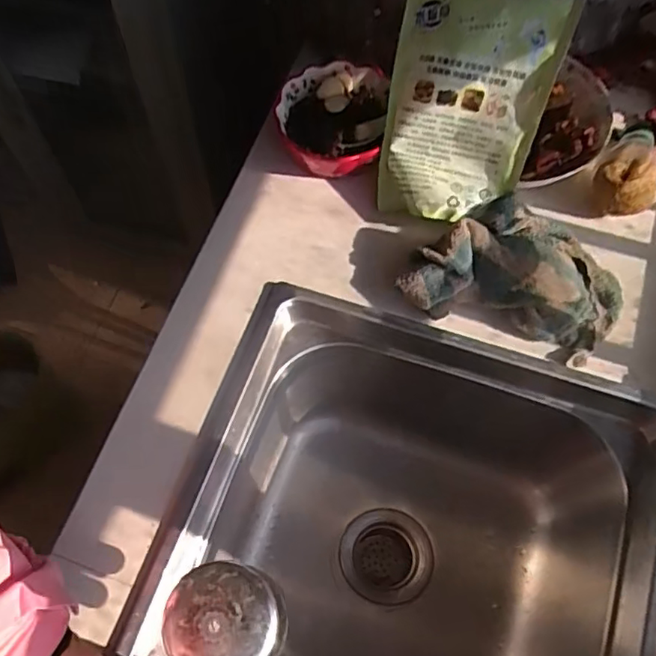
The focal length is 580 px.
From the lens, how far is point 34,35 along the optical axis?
3.165 feet

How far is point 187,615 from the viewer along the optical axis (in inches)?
10.46

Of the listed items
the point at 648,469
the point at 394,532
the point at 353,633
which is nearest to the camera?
the point at 648,469

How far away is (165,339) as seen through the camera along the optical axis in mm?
572

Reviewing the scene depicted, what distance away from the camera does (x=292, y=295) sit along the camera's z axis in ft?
1.94

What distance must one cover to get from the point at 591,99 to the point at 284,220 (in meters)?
0.37

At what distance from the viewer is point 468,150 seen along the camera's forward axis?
24.39 inches

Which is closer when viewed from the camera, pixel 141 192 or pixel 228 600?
pixel 228 600

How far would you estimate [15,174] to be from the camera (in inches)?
56.29

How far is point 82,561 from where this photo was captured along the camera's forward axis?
1.530ft

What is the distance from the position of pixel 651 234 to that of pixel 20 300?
1382mm

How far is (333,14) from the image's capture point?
68.3 cm

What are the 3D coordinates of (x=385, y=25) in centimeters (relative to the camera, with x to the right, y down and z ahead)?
(5.6, -31.8, 67.9)

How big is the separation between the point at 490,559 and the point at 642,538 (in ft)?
0.59

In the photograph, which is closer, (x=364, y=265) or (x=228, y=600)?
(x=228, y=600)

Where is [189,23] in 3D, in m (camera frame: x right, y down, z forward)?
(-0.232, -0.484, 0.995)

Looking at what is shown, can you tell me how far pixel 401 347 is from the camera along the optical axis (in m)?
0.59

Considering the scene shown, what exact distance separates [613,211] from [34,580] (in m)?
0.63

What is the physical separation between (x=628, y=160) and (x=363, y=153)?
10.21 inches

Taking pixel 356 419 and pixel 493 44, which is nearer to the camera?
pixel 493 44

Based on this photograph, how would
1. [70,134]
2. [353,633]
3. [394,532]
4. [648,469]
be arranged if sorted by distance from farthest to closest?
[70,134] > [394,532] > [353,633] > [648,469]

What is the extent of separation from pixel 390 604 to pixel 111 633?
323mm

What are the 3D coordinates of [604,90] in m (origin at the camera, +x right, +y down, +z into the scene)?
(0.294, -0.250, 0.694)
